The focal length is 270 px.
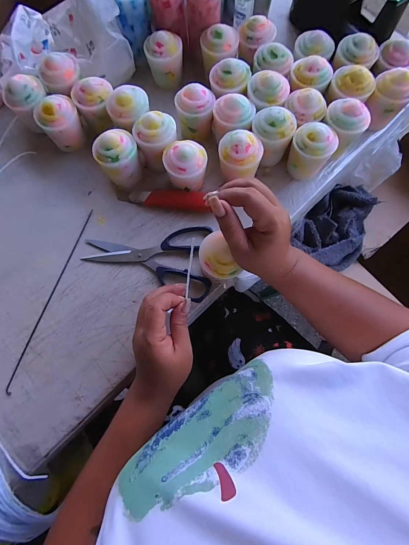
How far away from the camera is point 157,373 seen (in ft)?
0.925

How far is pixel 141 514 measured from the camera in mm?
196

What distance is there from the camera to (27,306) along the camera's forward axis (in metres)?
0.360

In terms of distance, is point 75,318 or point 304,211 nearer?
point 75,318

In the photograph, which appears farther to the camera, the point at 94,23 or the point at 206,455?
the point at 94,23

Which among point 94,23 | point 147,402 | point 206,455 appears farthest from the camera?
point 94,23

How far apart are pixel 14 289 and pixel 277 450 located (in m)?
0.370

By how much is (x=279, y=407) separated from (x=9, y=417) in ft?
1.050

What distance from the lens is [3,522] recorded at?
12.04 inches

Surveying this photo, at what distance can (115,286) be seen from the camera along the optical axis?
363 mm

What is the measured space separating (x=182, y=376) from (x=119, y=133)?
31.3 cm

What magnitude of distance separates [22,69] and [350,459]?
0.602 m

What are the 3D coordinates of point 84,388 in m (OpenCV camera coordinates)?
(-0.148, 0.143, 0.333)

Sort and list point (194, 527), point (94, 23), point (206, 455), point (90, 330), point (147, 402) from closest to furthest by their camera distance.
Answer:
point (194, 527), point (206, 455), point (147, 402), point (90, 330), point (94, 23)

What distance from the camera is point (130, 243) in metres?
0.379

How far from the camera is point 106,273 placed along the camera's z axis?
1.204 ft

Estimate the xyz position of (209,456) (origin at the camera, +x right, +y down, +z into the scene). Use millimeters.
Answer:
(4, 149, 217)

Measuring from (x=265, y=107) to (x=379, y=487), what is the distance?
408 millimetres

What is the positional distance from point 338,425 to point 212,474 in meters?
0.099

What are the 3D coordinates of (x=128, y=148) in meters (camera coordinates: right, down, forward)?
(-0.099, -0.162, 0.349)

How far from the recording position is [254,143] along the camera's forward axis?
344 millimetres

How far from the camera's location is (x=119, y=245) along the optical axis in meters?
0.379

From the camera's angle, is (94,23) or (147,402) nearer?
(147,402)
